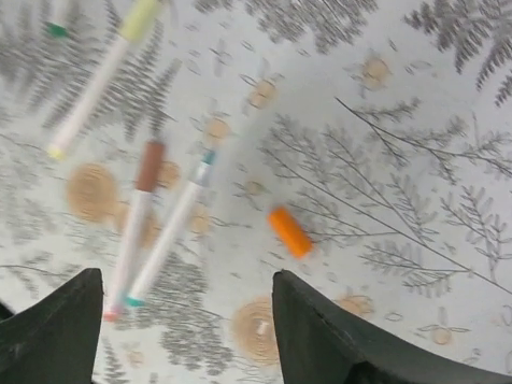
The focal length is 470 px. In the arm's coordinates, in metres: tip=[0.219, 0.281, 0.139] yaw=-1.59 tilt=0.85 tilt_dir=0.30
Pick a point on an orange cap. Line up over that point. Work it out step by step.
Orange cap: at (284, 225)
Spot straight below the gripper: (267, 232)
Gap right in the image ≈ 0.011 m
Gap up in the image ≈ 0.005 m
Image right, in the arm's axes = (cos(yaw), sin(yaw)) = (cos(-1.59), sin(-1.59)) = (-0.019, -1.000)
Image up, in the arm's axes = (-sin(yaw), cos(yaw)) = (1.000, -0.019)
Move = gap right × image right + gap up × image up = 0.011 × (-0.019, -1.000) + 0.005 × (1.000, -0.019) = (0.005, -0.011) m
New position = tip + move = (0.219, 0.281) + (0.005, -0.011) = (0.224, 0.270) m
Distance to move = √(0.005² + (-0.011)²) = 0.012 m
Lined up to begin with (within 0.02 m)? 0.012 < 0.02, so yes
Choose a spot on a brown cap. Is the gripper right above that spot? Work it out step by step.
Brown cap: at (152, 160)
Spot straight below the gripper: (267, 232)
Gap right in the image ≈ -0.074 m
Gap up in the image ≈ 0.044 m
Image right, in the arm's axes = (cos(yaw), sin(yaw)) = (cos(-1.59), sin(-1.59)) = (-0.019, -1.000)
Image up, in the arm's axes = (-sin(yaw), cos(yaw)) = (1.000, -0.019)
Move = gap right × image right + gap up × image up = -0.074 × (-0.019, -1.000) + 0.044 × (1.000, -0.019) = (0.045, 0.073) m
New position = tip + move = (0.219, 0.281) + (0.045, 0.073) = (0.264, 0.354) m
Distance to move = √(0.045² + 0.073²) = 0.086 m
Lined up (within 0.02 m)? 0.086 ≥ 0.02, so no
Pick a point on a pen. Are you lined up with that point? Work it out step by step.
Pen: at (136, 24)
Spot straight below the gripper: (267, 232)
Gap right in the image ≈ -0.083 m
Gap up in the image ≈ 0.128 m
Image right, in the arm's axes = (cos(yaw), sin(yaw)) = (cos(-1.59), sin(-1.59)) = (-0.019, -1.000)
Image up, in the arm's axes = (-sin(yaw), cos(yaw)) = (1.000, -0.019)
Move = gap right × image right + gap up × image up = -0.083 × (-0.019, -1.000) + 0.128 × (1.000, -0.019) = (0.130, 0.081) m
New position = tip + move = (0.219, 0.281) + (0.130, 0.081) = (0.349, 0.362) m
Distance to move = √(0.130² + 0.081²) = 0.153 m
Lined up (within 0.02 m)? 0.153 ≥ 0.02, so no
